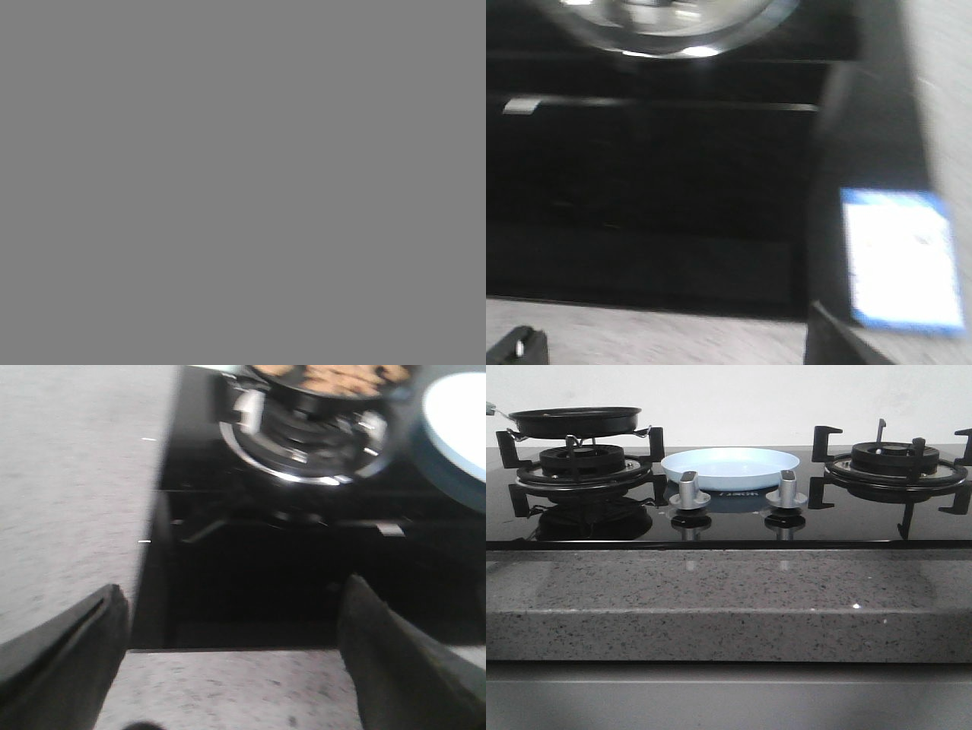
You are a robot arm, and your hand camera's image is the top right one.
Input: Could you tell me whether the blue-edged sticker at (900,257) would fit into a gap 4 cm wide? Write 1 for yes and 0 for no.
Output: 0
